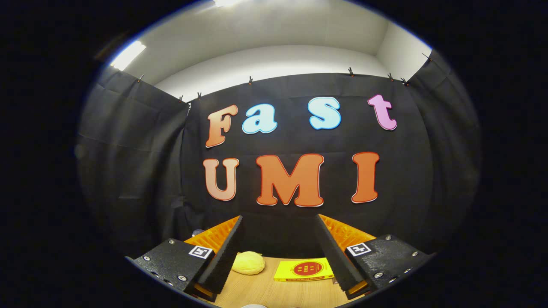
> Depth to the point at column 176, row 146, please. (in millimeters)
That's 932 mm.
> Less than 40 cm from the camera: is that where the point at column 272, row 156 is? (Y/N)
N
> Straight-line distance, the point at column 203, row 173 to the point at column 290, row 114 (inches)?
About 29.4 in, straight-line.
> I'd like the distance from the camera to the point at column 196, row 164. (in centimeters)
Roughly 92.7 cm from the viewpoint.
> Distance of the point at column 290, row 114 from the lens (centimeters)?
About 77.8 cm from the camera.
